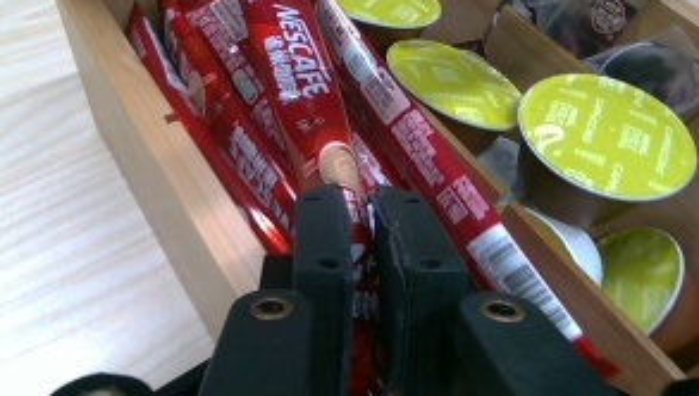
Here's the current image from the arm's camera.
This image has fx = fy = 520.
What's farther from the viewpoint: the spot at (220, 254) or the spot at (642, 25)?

My answer is the spot at (642, 25).

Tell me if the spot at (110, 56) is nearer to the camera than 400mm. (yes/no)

yes

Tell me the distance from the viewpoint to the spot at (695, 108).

231mm.

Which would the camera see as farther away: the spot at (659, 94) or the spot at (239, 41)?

My answer is the spot at (659, 94).

